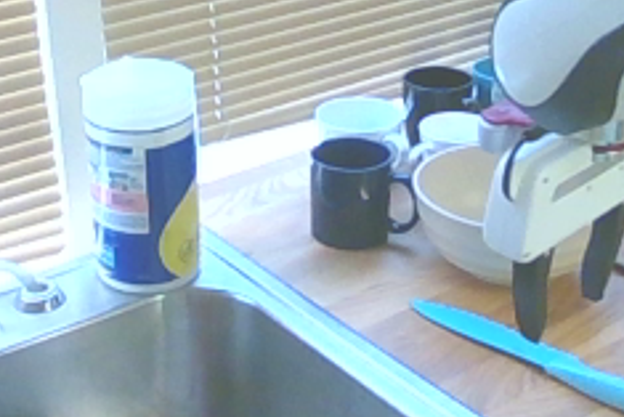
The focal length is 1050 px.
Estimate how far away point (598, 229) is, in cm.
83.4
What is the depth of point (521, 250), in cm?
72.6
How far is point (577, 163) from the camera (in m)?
0.736
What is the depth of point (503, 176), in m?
0.710
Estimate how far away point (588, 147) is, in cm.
73.8
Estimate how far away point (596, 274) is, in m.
0.849
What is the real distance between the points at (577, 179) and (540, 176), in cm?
5.6
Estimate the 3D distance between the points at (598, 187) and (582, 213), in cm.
2.3
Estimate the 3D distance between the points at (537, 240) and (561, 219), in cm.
2.8
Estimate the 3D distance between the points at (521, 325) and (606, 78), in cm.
29.9
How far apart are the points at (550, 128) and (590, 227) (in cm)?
25.7
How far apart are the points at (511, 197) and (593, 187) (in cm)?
8.6
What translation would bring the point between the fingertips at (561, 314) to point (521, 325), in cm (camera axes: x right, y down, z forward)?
-4.1, 0.3, -2.9
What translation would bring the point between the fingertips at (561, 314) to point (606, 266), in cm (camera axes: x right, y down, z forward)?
3.6, -3.8, 0.1
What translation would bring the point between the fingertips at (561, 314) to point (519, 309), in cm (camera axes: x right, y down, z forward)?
-4.5, -1.0, -3.5
